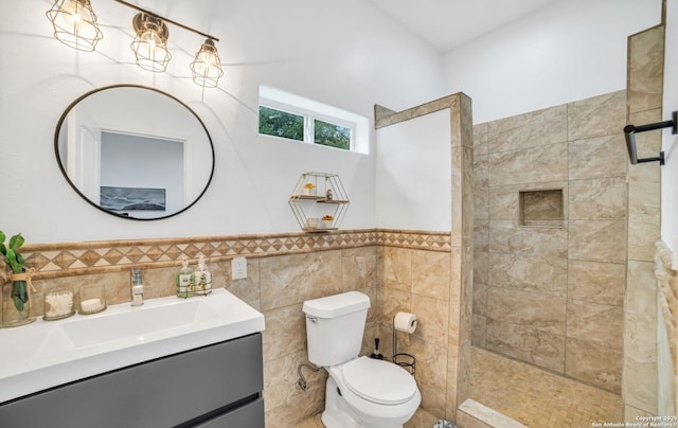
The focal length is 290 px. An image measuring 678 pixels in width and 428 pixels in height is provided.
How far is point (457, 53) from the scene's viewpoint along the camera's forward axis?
2930mm

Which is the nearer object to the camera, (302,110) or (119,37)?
(119,37)

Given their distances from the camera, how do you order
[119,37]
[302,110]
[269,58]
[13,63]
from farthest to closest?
[302,110] → [269,58] → [119,37] → [13,63]

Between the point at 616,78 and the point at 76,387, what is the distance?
329 cm

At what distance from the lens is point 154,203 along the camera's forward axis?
53.5 inches

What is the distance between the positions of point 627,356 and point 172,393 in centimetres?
183

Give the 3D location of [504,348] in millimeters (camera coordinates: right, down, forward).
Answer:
(1493, 1207, 2574)

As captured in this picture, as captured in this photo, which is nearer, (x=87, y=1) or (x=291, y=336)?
(x=87, y=1)

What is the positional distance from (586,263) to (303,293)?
2.12 m

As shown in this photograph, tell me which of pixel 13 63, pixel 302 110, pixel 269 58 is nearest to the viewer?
pixel 13 63

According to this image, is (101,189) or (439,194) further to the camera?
(439,194)

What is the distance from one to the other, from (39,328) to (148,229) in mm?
504

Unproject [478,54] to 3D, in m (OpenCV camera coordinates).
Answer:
(1.35, -1.55, 2.77)

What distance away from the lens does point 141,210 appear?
1327 millimetres

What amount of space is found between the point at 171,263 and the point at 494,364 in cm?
262

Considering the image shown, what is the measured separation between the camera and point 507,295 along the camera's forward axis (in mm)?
2549

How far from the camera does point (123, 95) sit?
4.24 ft

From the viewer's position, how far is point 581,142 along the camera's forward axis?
217 cm

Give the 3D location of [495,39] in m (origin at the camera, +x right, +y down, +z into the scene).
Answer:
(1.45, -1.62, 2.66)

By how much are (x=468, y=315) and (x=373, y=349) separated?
826 mm

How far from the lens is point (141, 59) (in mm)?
1337

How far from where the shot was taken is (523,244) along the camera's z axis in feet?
8.07

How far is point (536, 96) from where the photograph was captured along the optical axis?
7.91 ft
